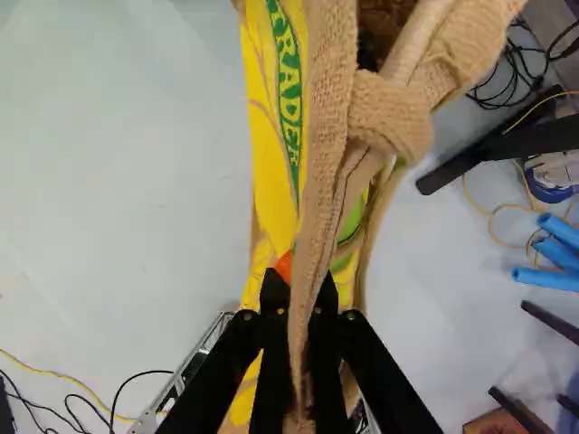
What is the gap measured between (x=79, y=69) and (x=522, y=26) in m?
1.659

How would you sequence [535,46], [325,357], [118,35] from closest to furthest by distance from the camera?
[325,357] < [535,46] < [118,35]

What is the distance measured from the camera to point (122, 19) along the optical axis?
78.9 centimetres

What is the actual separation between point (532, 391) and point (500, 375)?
7.66 inches

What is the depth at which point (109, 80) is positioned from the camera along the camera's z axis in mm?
831

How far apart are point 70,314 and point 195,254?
736 millimetres

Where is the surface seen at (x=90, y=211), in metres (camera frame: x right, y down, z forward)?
(-0.908, -0.062, 0.929)

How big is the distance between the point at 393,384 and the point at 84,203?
4.233ft

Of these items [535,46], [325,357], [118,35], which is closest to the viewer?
[325,357]

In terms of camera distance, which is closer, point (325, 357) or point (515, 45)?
point (325, 357)

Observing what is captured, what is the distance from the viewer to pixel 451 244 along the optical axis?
33.36 inches

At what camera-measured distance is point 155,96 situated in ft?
2.728

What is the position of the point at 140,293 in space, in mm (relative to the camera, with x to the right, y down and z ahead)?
(-720, 312, 981)

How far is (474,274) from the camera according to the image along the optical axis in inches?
33.85

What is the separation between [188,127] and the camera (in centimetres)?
84.3

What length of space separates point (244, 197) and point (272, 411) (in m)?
0.839

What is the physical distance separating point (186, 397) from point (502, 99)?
1.141 metres

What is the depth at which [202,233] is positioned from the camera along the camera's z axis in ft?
3.001

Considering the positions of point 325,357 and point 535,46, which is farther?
point 535,46

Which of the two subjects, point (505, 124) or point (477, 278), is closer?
point (505, 124)

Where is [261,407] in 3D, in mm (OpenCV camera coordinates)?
(-14, 70, 82)

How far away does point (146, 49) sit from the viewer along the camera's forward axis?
0.803m

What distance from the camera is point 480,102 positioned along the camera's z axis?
0.755 m
